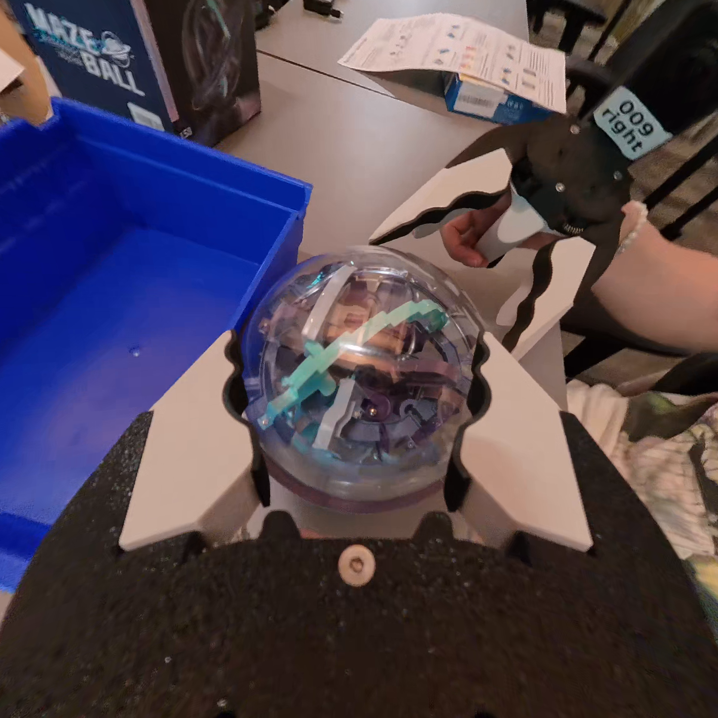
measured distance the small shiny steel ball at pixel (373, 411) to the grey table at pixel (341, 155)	43.8 centimeters
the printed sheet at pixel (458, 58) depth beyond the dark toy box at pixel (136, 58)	27.3 centimeters
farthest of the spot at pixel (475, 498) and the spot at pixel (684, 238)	the spot at pixel (684, 238)
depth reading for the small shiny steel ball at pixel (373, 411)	14.0 centimeters
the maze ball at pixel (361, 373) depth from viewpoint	13.7 centimeters
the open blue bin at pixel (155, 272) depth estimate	29.6 centimeters
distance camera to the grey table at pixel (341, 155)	43.8 centimeters
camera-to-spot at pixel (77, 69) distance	32.5 centimeters
